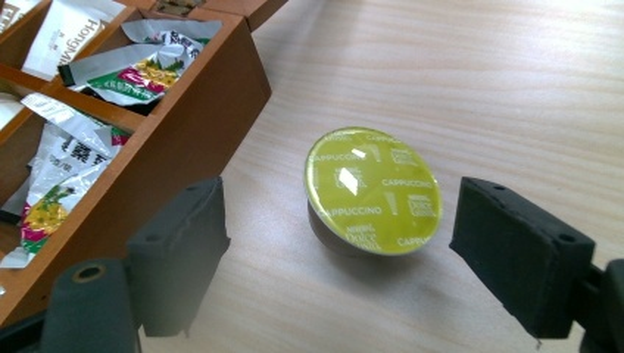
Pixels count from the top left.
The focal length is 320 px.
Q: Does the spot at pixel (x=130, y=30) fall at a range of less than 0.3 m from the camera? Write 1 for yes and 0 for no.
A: 1
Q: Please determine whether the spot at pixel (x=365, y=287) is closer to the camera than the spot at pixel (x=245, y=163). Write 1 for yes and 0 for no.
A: 1
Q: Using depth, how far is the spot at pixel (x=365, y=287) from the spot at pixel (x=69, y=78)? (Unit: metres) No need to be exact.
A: The distance is about 0.16 m.
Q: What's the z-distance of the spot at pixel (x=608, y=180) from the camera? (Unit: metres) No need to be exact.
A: About 0.14 m from the camera.
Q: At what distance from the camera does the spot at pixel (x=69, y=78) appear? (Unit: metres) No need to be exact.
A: About 0.15 m from the camera.
